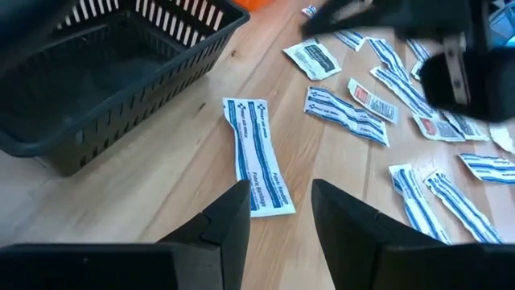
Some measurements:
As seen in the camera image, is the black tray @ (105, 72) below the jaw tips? No.
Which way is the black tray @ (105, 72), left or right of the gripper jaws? Left.
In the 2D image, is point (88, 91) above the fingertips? Yes.
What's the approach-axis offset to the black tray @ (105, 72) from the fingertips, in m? 0.093m.
